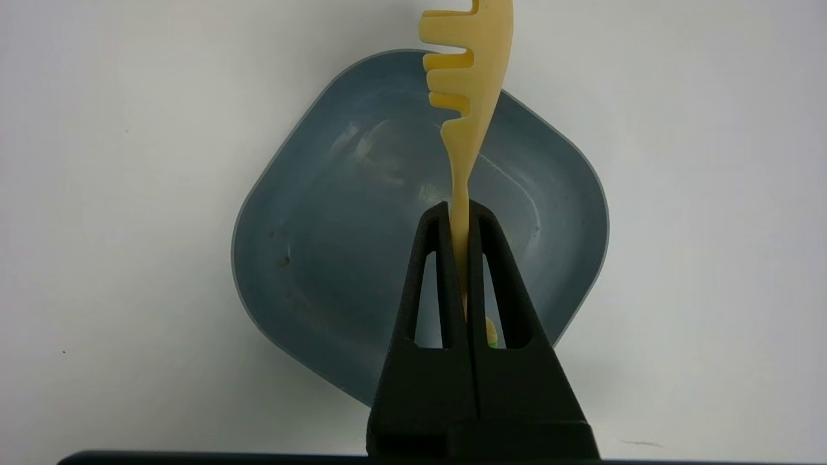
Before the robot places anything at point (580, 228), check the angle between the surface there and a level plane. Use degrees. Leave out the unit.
57
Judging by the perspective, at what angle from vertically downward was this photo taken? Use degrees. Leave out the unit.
7
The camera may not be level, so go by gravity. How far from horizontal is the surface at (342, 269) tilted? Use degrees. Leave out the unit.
1
